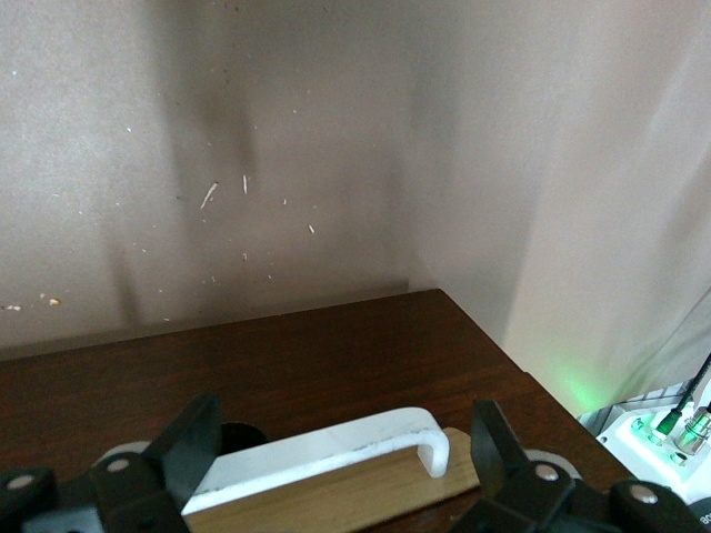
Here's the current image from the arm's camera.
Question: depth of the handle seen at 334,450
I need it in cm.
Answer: 15.1

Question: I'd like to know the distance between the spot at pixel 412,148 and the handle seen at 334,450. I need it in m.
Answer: 0.195

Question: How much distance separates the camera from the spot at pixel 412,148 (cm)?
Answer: 27.7

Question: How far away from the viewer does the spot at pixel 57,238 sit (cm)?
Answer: 22.8

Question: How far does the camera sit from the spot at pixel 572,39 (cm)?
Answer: 28.0

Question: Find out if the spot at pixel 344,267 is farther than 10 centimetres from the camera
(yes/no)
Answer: Yes

